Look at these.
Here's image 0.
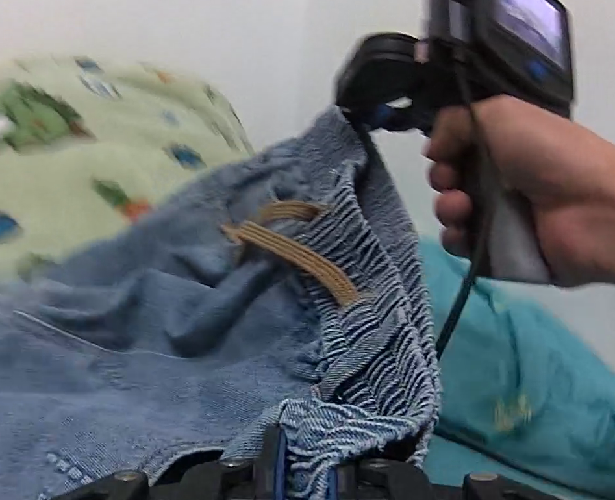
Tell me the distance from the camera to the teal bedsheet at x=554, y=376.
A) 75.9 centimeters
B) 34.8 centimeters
B

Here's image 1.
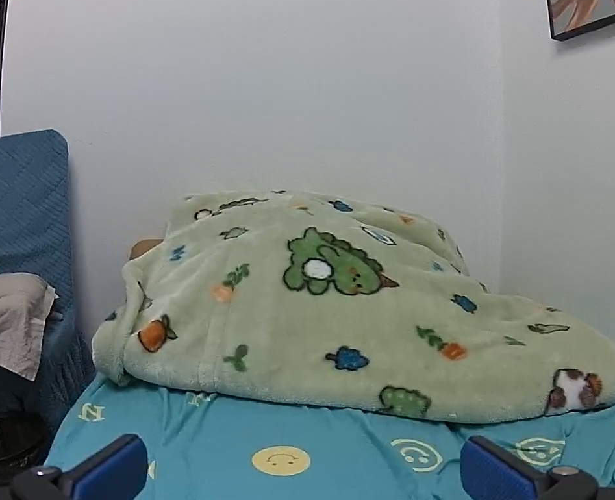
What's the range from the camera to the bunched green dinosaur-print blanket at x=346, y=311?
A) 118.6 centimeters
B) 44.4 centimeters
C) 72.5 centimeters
C

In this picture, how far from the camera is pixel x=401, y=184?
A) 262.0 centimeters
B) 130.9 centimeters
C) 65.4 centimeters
B

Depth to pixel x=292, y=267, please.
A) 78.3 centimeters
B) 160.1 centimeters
A

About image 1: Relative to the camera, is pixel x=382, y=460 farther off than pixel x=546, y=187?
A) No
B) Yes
A

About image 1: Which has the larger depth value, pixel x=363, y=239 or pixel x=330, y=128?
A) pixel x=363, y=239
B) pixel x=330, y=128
B

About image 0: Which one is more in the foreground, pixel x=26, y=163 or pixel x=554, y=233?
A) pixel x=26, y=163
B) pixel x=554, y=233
B

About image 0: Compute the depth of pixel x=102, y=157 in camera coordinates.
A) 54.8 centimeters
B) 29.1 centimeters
A

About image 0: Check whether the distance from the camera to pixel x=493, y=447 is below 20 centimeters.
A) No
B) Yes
A

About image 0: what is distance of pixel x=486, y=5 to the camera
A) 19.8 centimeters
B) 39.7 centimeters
A

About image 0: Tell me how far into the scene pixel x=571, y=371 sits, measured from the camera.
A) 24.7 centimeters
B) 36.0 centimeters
B

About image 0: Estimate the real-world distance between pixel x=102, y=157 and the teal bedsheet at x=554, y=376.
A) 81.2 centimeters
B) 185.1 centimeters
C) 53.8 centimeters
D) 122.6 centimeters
C

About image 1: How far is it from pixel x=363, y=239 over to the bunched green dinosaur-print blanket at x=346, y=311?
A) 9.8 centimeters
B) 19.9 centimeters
B

